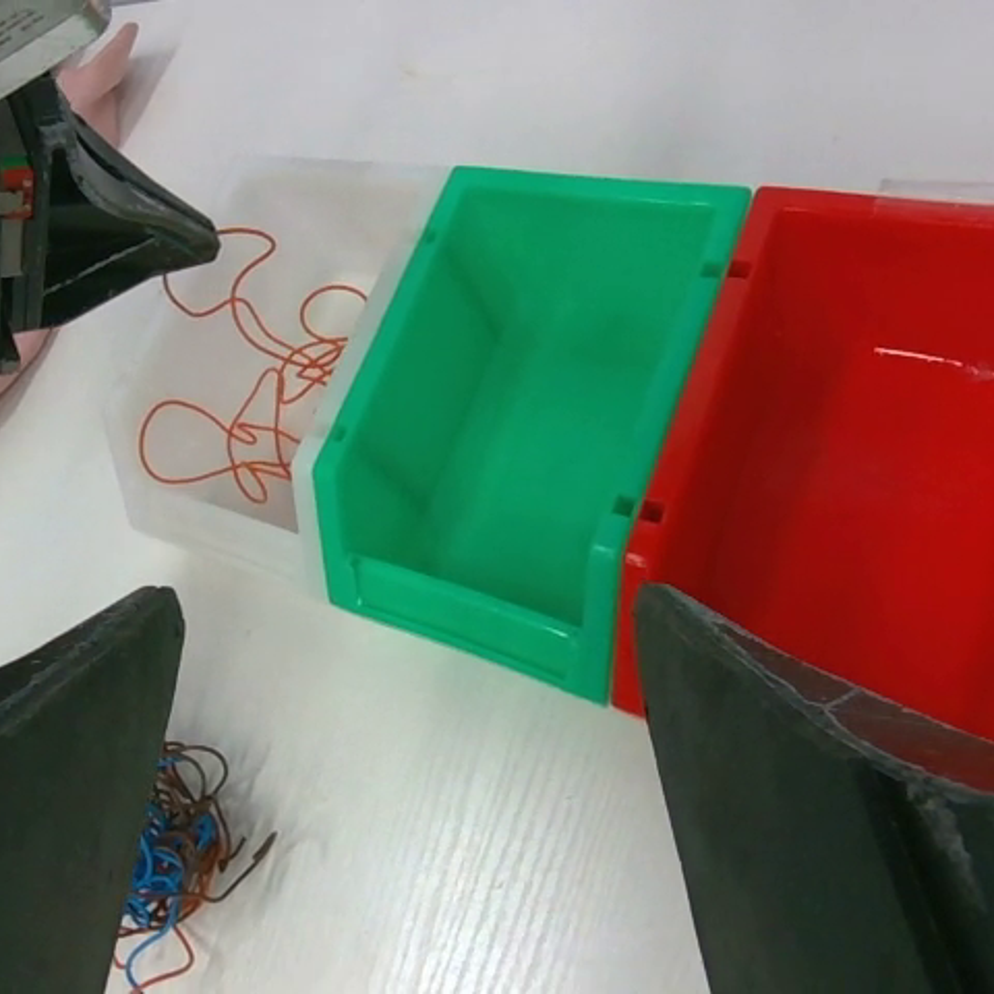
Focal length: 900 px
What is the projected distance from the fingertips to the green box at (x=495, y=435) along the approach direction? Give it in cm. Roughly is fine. 19 centimeters
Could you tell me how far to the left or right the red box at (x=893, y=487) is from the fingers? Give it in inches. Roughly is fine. 7 inches right
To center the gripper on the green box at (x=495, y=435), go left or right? right
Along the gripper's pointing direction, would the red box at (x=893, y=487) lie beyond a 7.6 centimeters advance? yes
